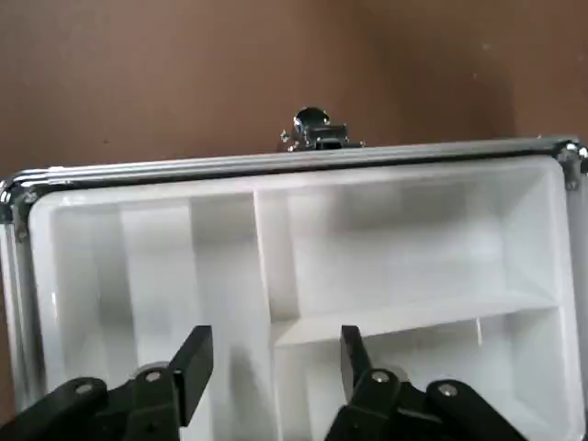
Along the gripper's own axes, the case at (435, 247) is offset from the fingertips by 0.085 meters to the right, 0.033 meters up and 0.045 meters forward.
